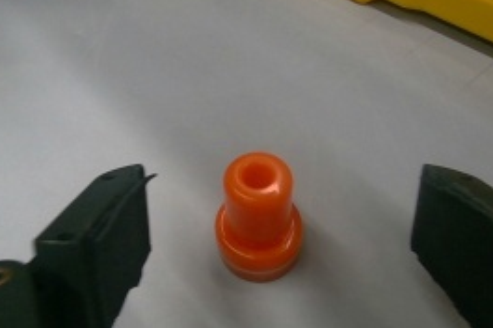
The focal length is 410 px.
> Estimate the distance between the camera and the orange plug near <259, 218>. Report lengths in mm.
approx. 104 mm
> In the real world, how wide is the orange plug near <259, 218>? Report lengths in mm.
approx. 25 mm
